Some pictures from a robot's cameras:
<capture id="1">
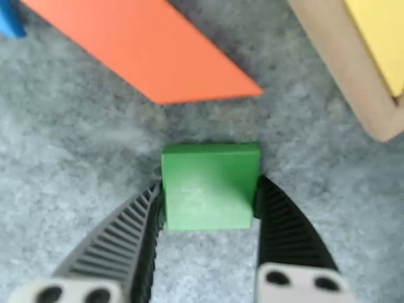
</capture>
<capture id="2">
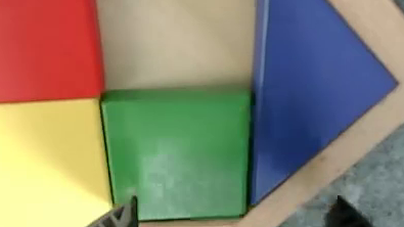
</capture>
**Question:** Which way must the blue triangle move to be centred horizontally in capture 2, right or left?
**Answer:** left

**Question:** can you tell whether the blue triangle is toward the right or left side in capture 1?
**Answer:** left

